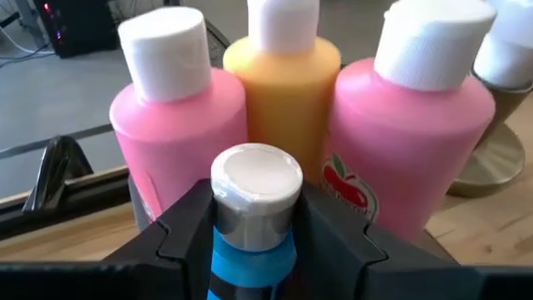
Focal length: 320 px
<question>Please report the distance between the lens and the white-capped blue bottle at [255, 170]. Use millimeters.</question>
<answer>93</answer>
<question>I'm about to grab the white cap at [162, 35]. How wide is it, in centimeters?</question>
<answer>2.6</answer>
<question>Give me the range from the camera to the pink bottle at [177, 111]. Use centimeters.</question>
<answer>10.6</answer>
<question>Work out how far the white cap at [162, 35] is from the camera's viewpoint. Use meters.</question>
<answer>0.094</answer>
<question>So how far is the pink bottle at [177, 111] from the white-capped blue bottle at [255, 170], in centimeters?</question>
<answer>3.3</answer>
